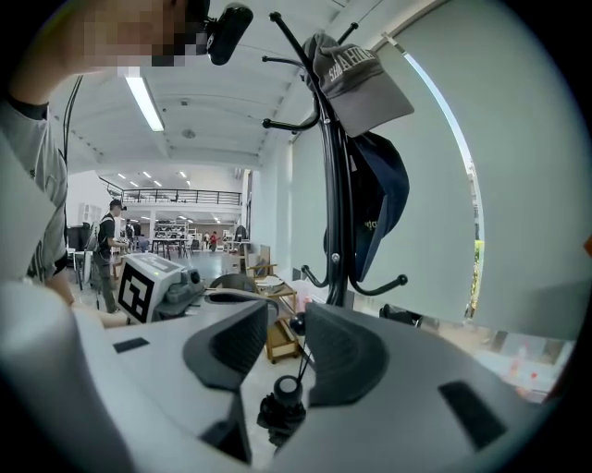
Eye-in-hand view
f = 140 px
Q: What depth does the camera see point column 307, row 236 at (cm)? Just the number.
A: 149.5
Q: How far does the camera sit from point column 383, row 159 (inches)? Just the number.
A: 6.8
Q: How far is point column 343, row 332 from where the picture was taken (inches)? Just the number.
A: 2.4
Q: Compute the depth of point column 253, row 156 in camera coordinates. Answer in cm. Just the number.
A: 265.3
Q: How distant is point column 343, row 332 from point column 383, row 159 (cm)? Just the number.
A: 23.0
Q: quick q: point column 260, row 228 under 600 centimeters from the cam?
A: Yes
